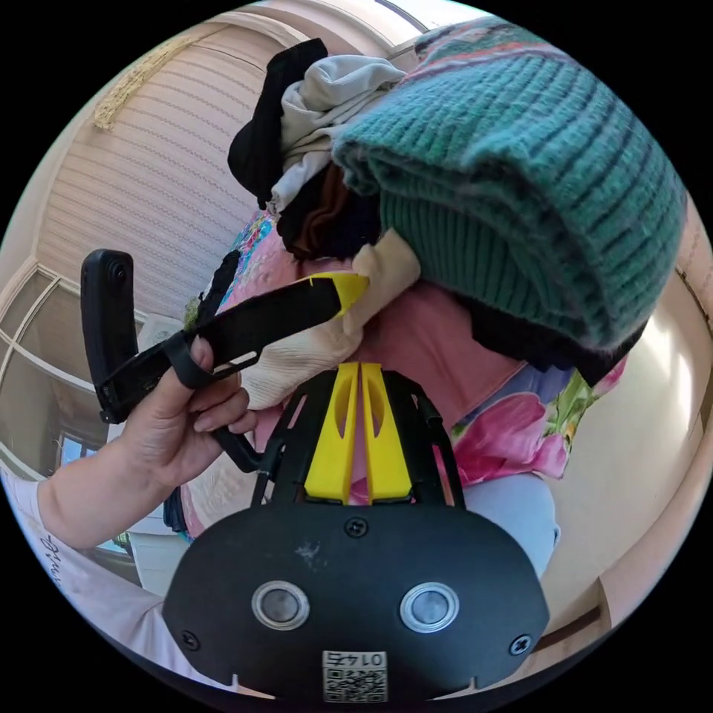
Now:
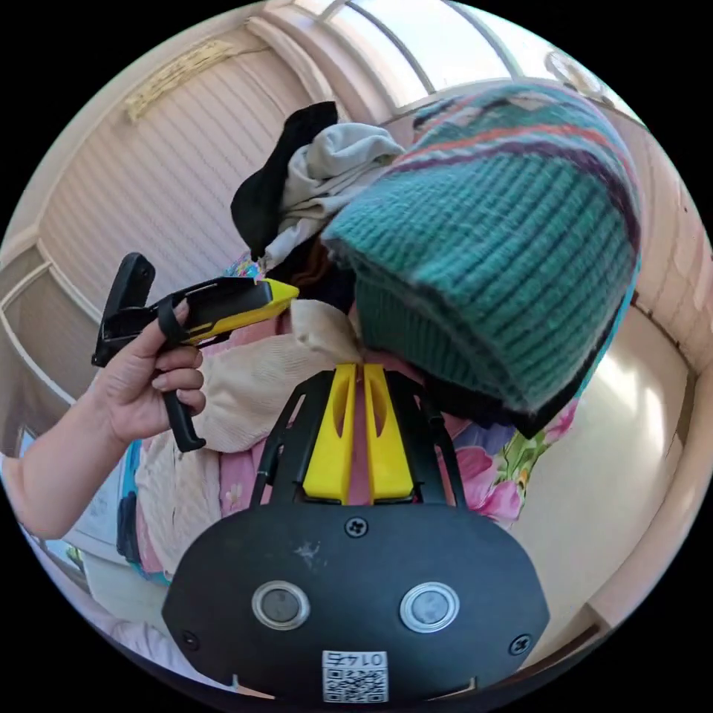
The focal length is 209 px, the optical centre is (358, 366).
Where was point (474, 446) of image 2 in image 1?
[528, 393]
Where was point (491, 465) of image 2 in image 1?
[543, 414]
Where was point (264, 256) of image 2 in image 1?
[271, 199]
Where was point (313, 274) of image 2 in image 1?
[329, 209]
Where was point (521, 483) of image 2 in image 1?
[567, 438]
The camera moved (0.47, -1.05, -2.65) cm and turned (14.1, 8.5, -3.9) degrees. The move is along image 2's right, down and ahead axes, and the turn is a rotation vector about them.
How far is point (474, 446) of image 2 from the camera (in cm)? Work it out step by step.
In image 1: (528, 393)
Lens distortion: too large to triangulate
Estimated depth ≈ 17.3 cm
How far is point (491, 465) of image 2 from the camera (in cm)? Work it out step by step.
In image 1: (543, 414)
Lens distortion: too large to triangulate
Estimated depth ≈ 17.2 cm
